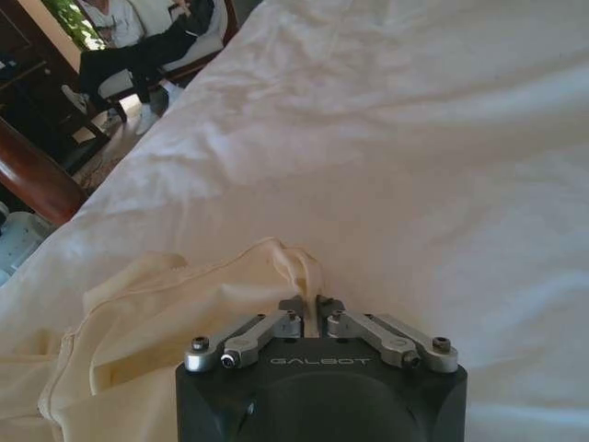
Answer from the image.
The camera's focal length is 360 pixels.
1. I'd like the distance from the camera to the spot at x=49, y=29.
417.7 centimetres
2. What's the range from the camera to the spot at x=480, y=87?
36.0 centimetres
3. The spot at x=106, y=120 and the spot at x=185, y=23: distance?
158.6 centimetres
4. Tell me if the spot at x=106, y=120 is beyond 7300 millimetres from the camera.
No
